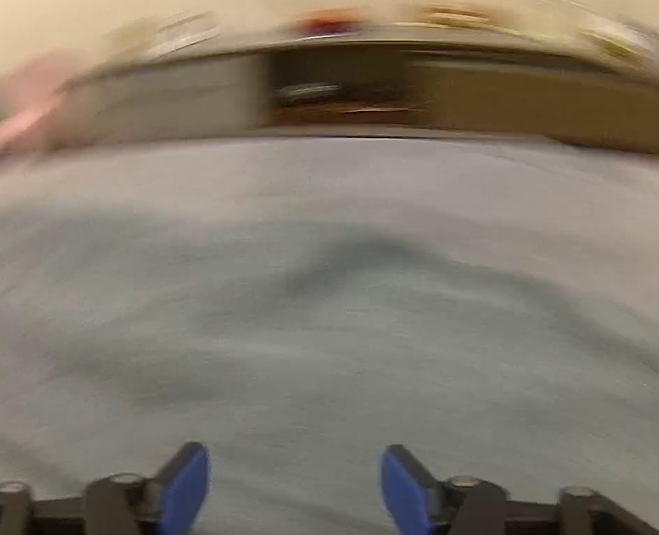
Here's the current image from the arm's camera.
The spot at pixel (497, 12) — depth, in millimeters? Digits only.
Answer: 1573
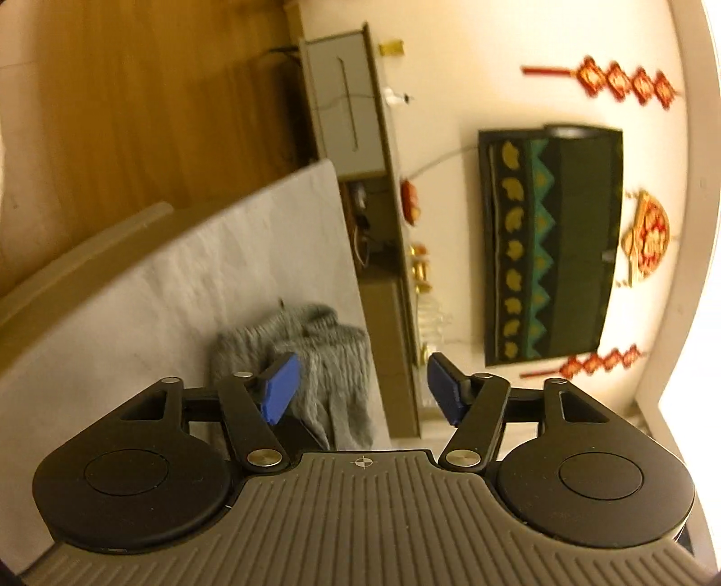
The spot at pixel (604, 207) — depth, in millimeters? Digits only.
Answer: 1515
